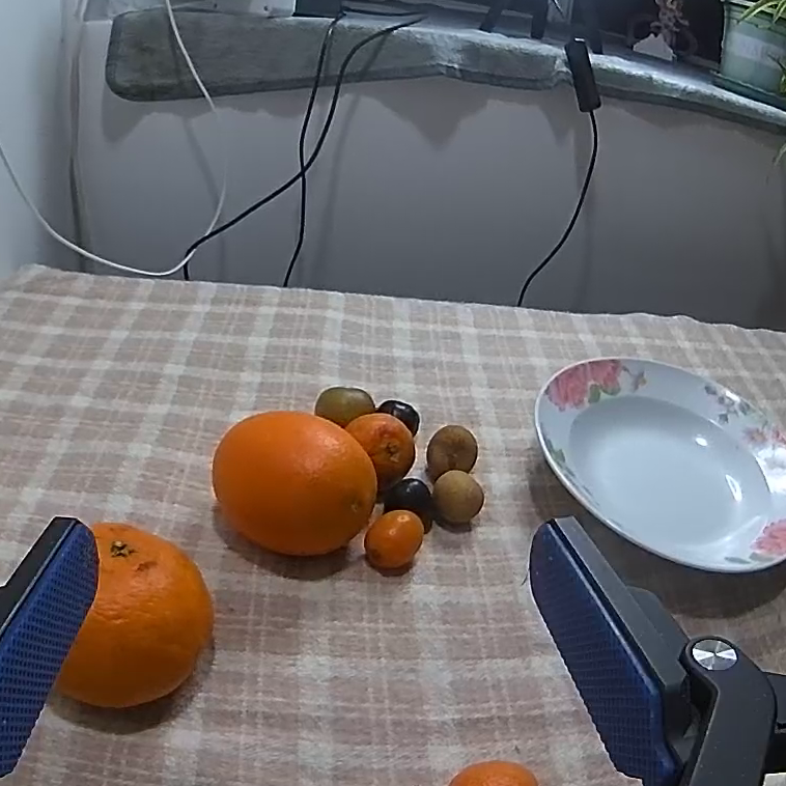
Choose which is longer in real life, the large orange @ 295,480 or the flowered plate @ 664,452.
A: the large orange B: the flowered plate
B
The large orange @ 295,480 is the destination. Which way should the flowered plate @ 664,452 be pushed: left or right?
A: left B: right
A
